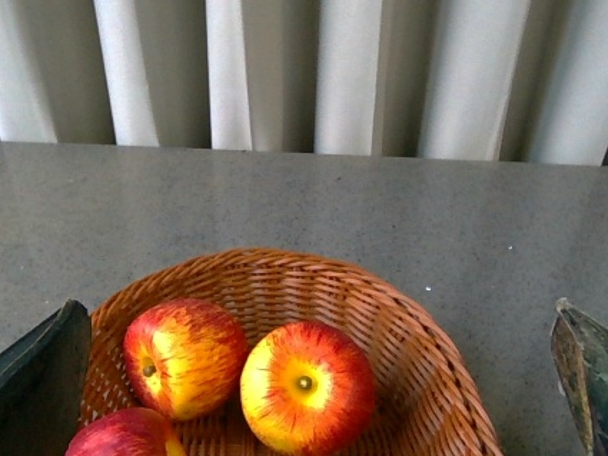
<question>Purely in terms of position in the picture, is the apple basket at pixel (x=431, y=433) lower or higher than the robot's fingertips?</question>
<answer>The apple basket at pixel (x=431, y=433) is lower in the picture.</answer>
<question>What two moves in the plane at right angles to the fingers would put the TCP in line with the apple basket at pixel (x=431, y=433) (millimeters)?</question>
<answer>81 millimetres right and 190 millimetres down, roughly.</answer>
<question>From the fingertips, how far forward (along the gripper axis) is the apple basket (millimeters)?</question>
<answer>Around 124 millimetres forward.</answer>
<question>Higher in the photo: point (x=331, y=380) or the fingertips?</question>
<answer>The fingertips are higher in the photo.</answer>
